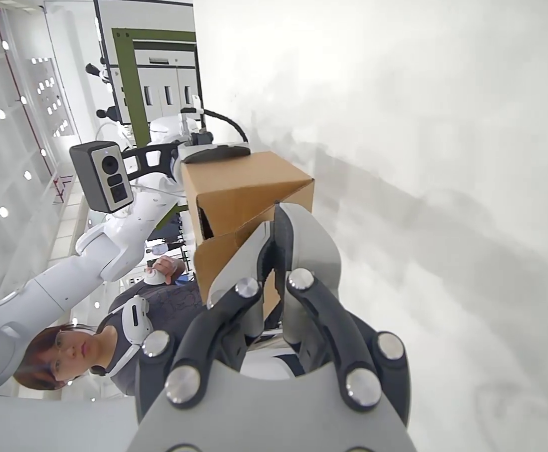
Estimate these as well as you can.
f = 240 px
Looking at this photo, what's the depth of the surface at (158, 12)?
50.6 inches.
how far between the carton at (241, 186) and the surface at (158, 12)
69.9 inches.
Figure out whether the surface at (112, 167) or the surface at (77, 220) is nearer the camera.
The surface at (112, 167).
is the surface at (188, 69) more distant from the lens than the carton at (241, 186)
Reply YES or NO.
YES.
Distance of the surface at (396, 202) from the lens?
6.6 inches.
